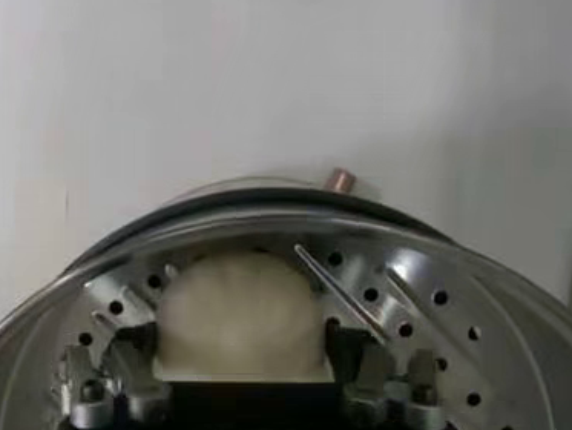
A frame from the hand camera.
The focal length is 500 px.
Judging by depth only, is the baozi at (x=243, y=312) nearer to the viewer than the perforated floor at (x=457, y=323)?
yes
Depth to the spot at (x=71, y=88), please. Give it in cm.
approximately 35.6 centimetres
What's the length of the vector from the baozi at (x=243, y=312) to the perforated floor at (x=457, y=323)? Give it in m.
approximately 0.107 metres
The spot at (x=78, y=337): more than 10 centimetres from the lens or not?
yes
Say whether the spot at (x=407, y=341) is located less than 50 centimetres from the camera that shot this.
yes
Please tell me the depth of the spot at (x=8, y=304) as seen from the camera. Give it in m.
approximately 0.374 metres
